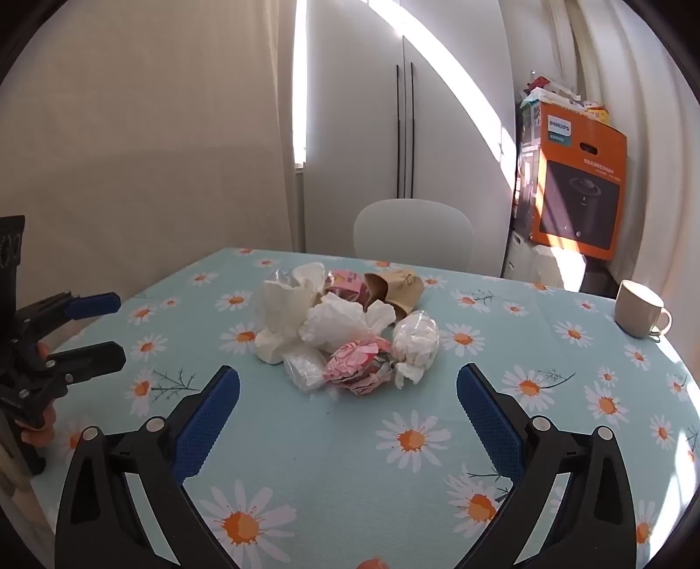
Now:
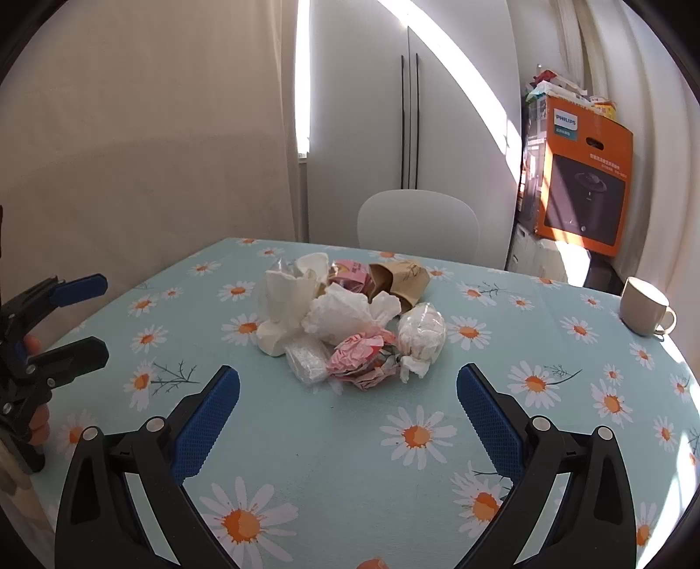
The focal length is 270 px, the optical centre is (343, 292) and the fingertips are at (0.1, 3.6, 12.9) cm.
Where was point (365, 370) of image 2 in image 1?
[360, 376]
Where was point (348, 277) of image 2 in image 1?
[344, 286]
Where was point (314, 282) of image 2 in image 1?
[311, 292]
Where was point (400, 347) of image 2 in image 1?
[394, 354]
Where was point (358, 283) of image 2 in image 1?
[354, 293]
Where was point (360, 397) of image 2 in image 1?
[356, 403]
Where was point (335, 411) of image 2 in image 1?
[332, 416]
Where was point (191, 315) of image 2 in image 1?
[190, 324]
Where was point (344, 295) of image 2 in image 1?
[340, 304]
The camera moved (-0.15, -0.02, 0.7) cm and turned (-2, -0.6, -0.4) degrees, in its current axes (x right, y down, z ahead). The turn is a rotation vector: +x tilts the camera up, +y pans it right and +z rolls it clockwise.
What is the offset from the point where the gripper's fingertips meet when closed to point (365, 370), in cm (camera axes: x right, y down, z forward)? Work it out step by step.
Match in image 1: (360, 376)
Lens distortion: small
Without the rotation = (360, 376) rotated by (2, 0.6, 0.4) degrees = (362, 366)
Parallax in y = 366 - 370 = -4 px, too small to triangulate
Estimated depth ≈ 19.6 cm
Right of the camera = (x - centre x) × depth / focal length = (365 - 343) × 19.6 / 270 = 1.6 cm
Down from the camera = (y - centre y) × depth / focal length = (370 - 292) × 19.6 / 270 = 5.7 cm
From the fingertips = (right, down, depth) - fingertips = (1.6, 5.7, 19.6) - (0.1, 3.6, 12.9) = (1.5, 2.1, 6.7) cm
Between the fingers? no
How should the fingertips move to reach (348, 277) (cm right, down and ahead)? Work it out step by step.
Match in image 1: (344, 286)
Lens distortion: small
Without the rotation = (344, 286) rotated by (2, 0.6, 0.4) degrees = (347, 277)
Parallax in x = 347 - 348 = -1 px, too small to triangulate
Estimated depth ≈ 28.2 cm
Right of the camera = (x - centre x) × depth / focal length = (348 - 343) × 28.2 / 270 = 0.5 cm
Down from the camera = (y - centre y) × depth / focal length = (277 - 292) × 28.2 / 270 = -1.6 cm
From the fingertips = (right, down, depth) - fingertips = (0.5, -1.6, 28.2) - (0.1, 3.6, 12.9) = (0.4, -5.2, 15.3) cm
Between the fingers? no
